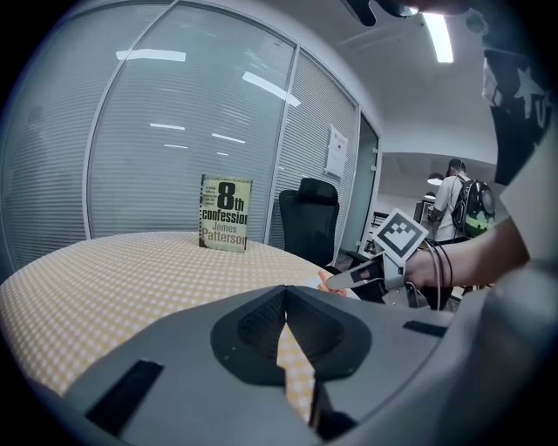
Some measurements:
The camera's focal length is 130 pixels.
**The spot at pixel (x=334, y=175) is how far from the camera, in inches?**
48.5 in

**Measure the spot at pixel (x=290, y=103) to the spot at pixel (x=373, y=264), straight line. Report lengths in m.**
1.120 m

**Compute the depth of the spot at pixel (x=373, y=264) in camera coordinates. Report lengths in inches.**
7.2 in

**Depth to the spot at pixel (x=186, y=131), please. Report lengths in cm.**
49.6 cm

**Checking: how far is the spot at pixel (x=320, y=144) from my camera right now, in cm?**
102.7 cm

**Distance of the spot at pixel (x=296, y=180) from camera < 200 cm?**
yes

